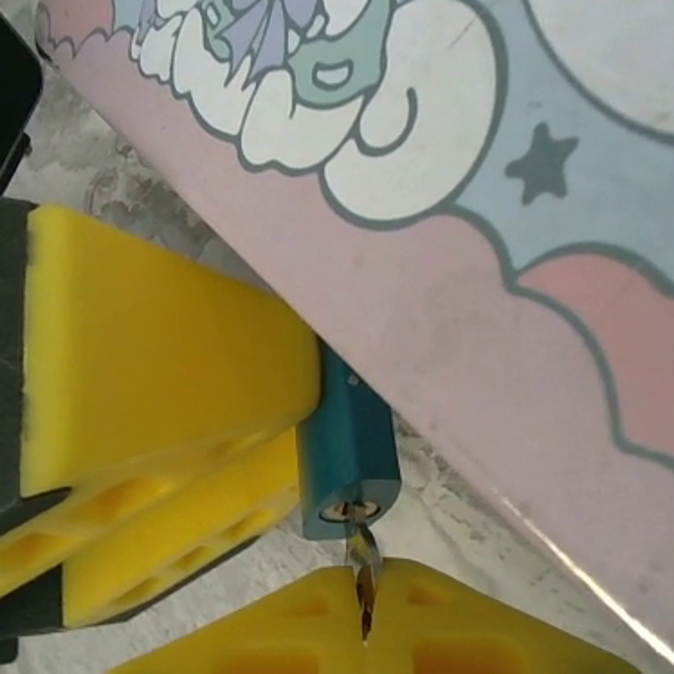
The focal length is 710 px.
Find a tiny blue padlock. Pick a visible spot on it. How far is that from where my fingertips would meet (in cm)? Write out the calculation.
Where the fingertips would meet: pixel (363, 602), depth ~ 9.3 cm
Tiny blue padlock: pixel (346, 447), depth ~ 9.6 cm
Ahead = object depth - fingertip depth = 9.6 - 9.3 = 0.3 cm
Right of the fingertips ~ -0.2 cm
Down from the fingertips ~ -2.0 cm
Total distance = sqrt(ahead**2 + right**2 + down**2) = sqrt(0.3**2 + (-0.2)**2 + (-2.0)**2) = 2.0 cm
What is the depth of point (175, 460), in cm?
8.3
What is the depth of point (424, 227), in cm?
6.0
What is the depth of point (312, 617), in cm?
7.7
